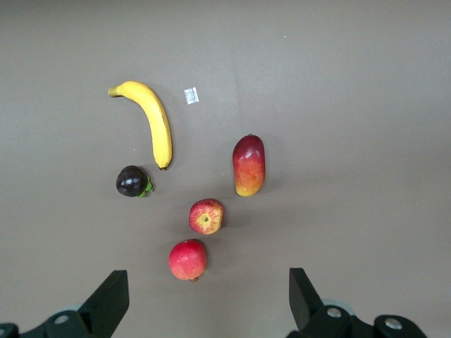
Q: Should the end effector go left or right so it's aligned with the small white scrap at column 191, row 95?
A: left
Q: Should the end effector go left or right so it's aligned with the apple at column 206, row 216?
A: left
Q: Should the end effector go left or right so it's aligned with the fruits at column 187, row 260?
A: left
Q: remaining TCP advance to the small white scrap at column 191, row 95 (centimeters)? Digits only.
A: 39.6
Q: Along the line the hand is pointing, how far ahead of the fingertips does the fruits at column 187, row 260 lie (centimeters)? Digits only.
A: 36.5
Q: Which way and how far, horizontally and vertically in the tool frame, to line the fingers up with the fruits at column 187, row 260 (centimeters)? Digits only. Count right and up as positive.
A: (-7.0, -14.5)
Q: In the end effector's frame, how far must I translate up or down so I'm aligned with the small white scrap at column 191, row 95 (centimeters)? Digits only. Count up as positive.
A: 18.1
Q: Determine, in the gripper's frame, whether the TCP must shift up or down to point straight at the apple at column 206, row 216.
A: down
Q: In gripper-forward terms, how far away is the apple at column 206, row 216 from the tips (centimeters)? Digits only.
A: 35.9
